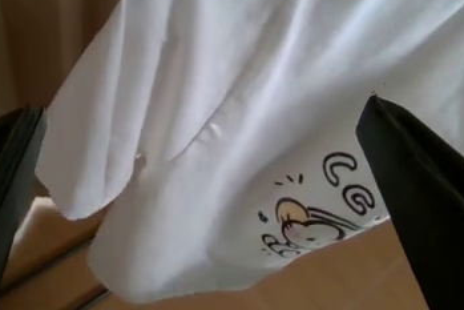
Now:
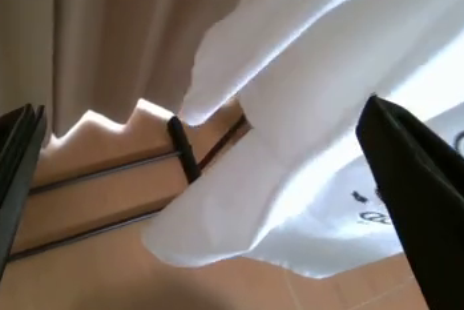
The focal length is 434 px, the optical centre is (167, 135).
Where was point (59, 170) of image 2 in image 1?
[22, 266]
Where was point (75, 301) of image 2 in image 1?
out of view
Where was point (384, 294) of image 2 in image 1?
[361, 296]
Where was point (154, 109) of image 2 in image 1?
hidden
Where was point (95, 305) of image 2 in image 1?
out of view
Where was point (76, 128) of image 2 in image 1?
[30, 220]
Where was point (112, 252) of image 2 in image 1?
out of view
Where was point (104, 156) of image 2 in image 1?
[63, 240]
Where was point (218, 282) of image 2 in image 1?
out of view
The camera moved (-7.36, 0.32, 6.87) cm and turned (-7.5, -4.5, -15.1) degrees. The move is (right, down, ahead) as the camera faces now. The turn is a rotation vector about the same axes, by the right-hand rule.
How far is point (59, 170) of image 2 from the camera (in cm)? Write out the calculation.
In image 1: (22, 266)
Lens distortion: small
With the camera's turn undone = (22, 266) rotated by (7.5, 4.5, 15.1) degrees = (41, 169)
Disparity in x = 41 − 59 = -18 px
Pixels from centre = 41 − 167 = -126 px
Depth = (focal length × move right − pixels from centre × move ahead) ÷ disparity = (434 × (-7.36) − (-126) × 6.87) ÷ (-18) = (-3194.24 − (-865.62)) ÷ (-18) = -2328.62 ÷ (-18) = 129.4 cm
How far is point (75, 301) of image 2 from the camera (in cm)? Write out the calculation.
In image 1: out of view, so can't triangulate
Estimated depth ≈ 113.8 cm
